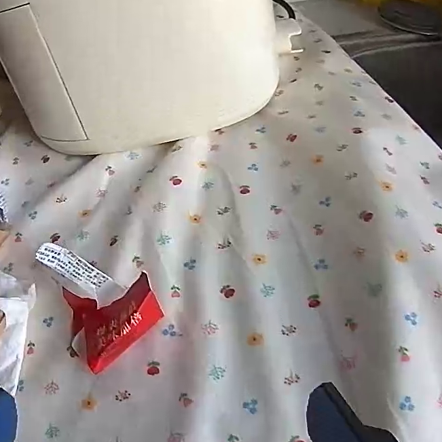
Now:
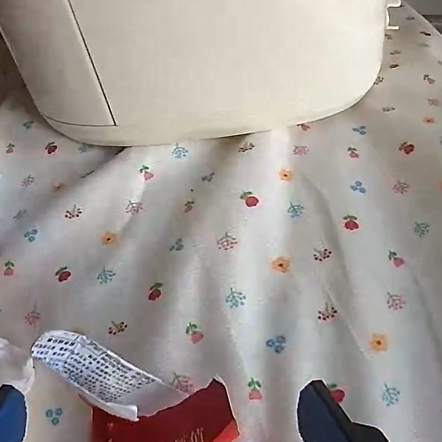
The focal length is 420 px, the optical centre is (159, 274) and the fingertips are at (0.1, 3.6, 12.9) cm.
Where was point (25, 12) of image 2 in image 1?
[25, 67]
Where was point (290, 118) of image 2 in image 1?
[209, 126]
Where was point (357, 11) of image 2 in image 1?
[248, 39]
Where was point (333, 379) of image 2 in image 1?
[228, 283]
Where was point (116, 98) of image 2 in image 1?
[86, 120]
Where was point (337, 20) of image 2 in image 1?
[233, 47]
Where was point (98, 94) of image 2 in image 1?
[74, 117]
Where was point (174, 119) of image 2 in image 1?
[127, 132]
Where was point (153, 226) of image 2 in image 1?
[113, 203]
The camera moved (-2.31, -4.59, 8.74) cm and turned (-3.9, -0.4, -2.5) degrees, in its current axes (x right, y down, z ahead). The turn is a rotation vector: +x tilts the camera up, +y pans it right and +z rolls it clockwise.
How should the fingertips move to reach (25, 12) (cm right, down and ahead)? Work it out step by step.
In image 1: (25, 67)
Lens distortion: too large to triangulate
Estimated depth ≈ 14.4 cm
Right of the camera ≈ -5.6 cm
Down from the camera ≈ -11.0 cm
From the fingertips = (right, down, depth) − fingertips = (-5.6, -11.0, 14.4) − (0.1, 3.6, 12.9) = (-5.7, -14.6, 1.5) cm
Between the fingers? no
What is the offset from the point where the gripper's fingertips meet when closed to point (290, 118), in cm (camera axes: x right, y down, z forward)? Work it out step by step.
In image 1: (209, 126)
Lens distortion: too large to triangulate
Estimated depth ≈ 18.6 cm
Right of the camera ≈ 6.3 cm
Down from the camera ≈ -7.5 cm
From the fingertips = (right, down, depth) − fingertips = (6.3, -7.5, 18.6) − (0.1, 3.6, 12.9) = (6.2, -11.1, 5.7) cm
Between the fingers? no
